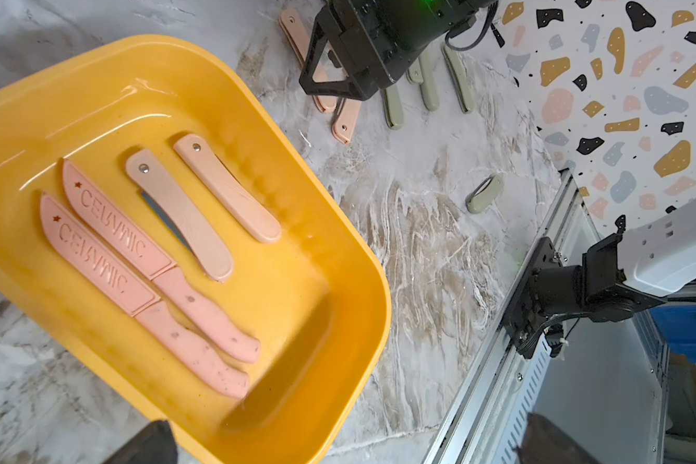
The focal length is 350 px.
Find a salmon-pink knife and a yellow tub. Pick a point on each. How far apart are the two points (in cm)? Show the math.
Salmon-pink knife: pixel (94, 206), depth ≈ 21.6 cm
Yellow tub: pixel (143, 91), depth ≈ 22.9 cm
Difference across the image ≈ 7.5 cm
Depth difference = 22.9 − 21.6 = 1.3 cm
Distance = √(difference across the image² + depth difference²) = √(7.5² + 1.3²) = 7.6 cm
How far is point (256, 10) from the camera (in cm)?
32.4
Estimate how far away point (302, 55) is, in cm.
33.8
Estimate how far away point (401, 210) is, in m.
0.39
